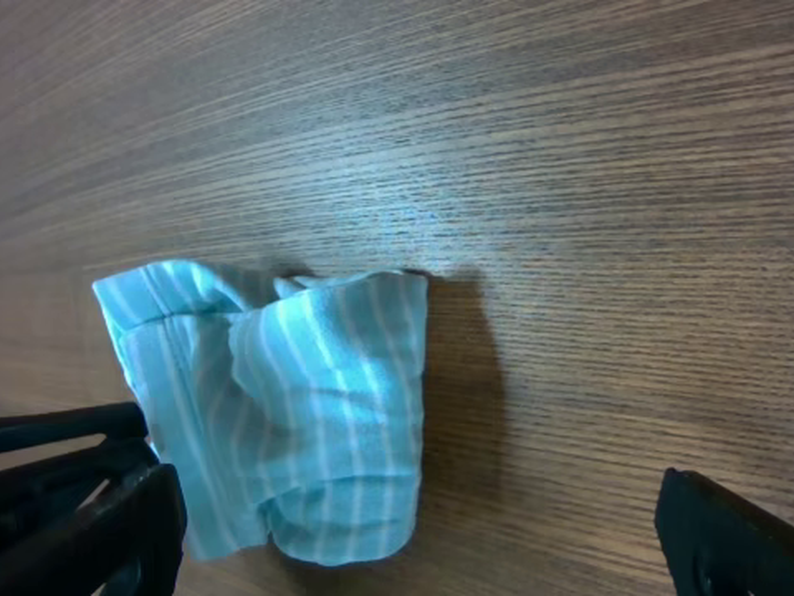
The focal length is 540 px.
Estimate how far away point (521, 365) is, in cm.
17.6
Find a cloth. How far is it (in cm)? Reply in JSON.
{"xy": [275, 383], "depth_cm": 17.4}
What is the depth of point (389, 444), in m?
0.17
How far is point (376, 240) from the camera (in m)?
0.20
